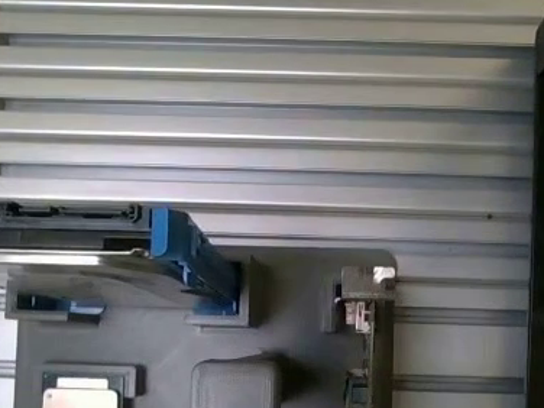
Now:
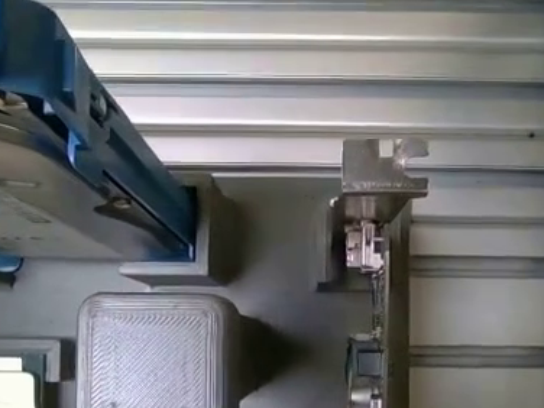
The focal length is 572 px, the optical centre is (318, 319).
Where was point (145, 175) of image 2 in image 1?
[213, 269]
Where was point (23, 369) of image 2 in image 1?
[109, 388]
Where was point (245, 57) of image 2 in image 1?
[274, 153]
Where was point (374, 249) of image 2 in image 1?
[364, 319]
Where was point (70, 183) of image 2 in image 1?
[174, 283]
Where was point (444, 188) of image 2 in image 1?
[424, 256]
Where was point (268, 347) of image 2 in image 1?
[287, 374]
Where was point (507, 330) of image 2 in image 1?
[467, 364]
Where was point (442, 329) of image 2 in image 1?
[417, 361]
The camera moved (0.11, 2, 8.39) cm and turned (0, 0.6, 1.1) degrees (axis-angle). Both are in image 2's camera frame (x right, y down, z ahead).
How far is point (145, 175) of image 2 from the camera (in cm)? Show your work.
Match in image 1: (213, 269)
Lens distortion: small
Corrected for the turn = (213, 269) rotated by (0, -0.6, -1.1) degrees = (206, 271)
Disparity in y = 271 - 175 = 96 px
Pixels from centre = 271 - 319 = -48 px
Depth = (focal length · move down - pixels from centre · move ahead) / disparity = (572 · 2 - (-48) · 8.39) / 96 = (1144 - (-402.72)) / 96 = 1546.72 / 96 = 16.1 cm
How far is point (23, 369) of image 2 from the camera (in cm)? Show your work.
Match in image 1: (109, 388)
Lens distortion: small
Corrected for the turn = (109, 388) rotated by (0, -0.6, -1.1) degrees = (104, 392)
Disparity in x = 104 - 23 = 81 px
Pixels from centre = 104 - 318 = -214 px
Depth = (focal length · move right - pixels from centre · move ahead) / disparity = (572 · 0.11 - (-214) · 8.39) / 81 = (62.92 - (-1795.46)) / 81 = 1858.38 / 81 = 22.9 cm
